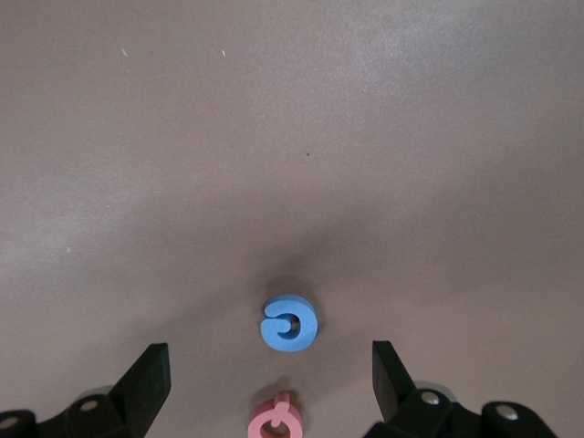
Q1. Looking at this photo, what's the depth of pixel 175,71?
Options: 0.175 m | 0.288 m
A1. 0.175 m

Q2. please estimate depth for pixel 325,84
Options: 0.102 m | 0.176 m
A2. 0.176 m

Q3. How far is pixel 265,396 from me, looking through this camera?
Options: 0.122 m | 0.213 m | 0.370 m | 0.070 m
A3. 0.213 m

